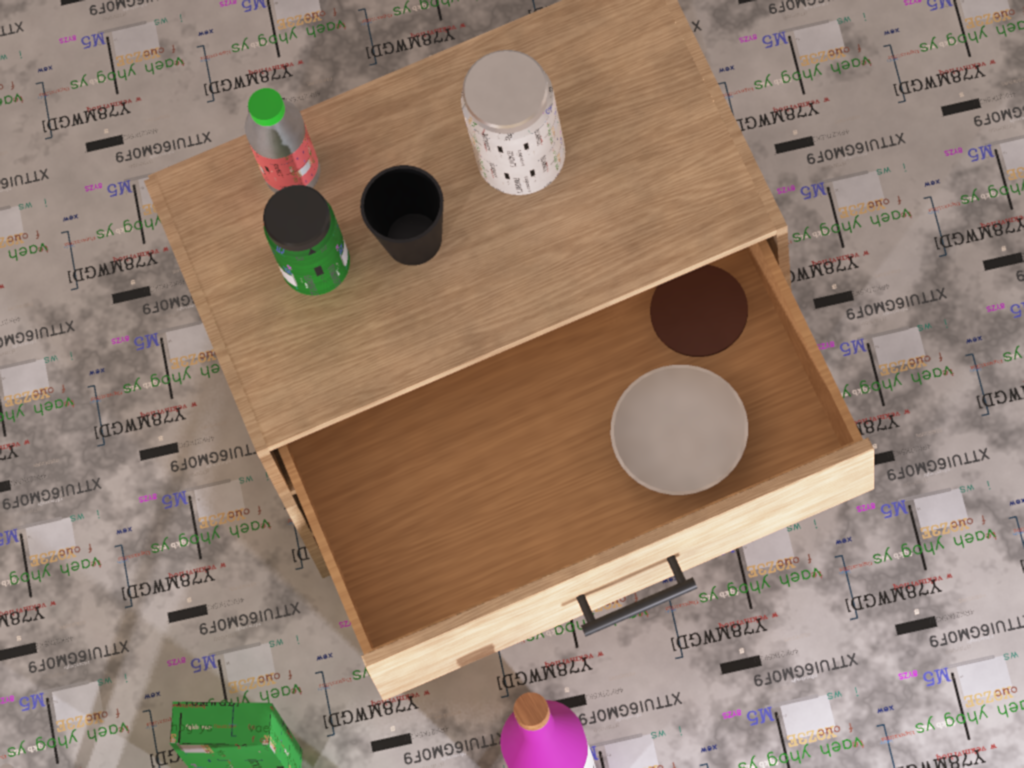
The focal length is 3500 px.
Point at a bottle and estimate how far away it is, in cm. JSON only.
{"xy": [544, 736], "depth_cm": 305.7}
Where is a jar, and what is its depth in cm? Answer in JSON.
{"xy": [306, 240], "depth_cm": 296.5}
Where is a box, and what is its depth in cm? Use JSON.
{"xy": [232, 736], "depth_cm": 316.0}
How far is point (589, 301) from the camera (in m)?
3.05
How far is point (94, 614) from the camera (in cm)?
340.4
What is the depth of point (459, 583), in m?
3.10
